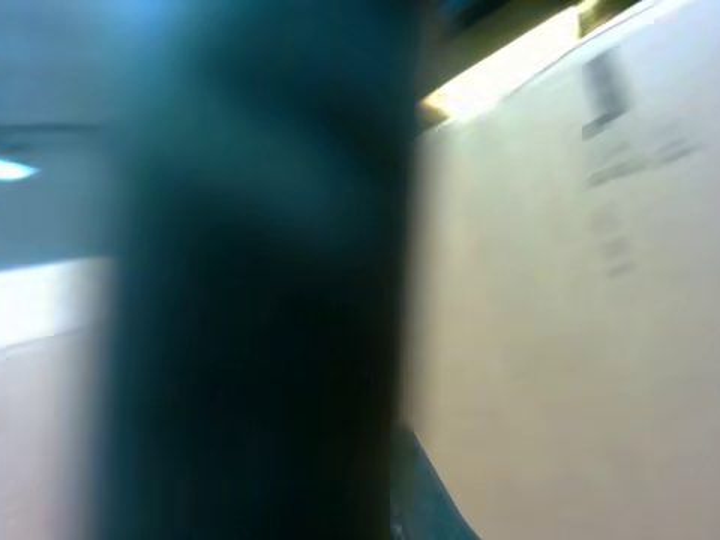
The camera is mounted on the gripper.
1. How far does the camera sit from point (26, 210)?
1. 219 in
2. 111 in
2
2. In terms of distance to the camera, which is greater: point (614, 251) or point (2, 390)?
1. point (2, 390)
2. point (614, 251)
1
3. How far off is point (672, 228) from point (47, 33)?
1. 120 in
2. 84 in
1
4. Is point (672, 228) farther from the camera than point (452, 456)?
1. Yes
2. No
2
